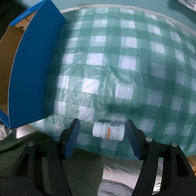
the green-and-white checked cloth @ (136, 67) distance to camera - 17.3 cm
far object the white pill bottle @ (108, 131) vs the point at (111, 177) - the point at (111, 177)
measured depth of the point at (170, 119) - 16.5 cm
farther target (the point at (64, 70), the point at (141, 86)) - the point at (64, 70)
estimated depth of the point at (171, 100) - 16.1 cm
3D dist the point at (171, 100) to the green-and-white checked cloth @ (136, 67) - 10.9 cm
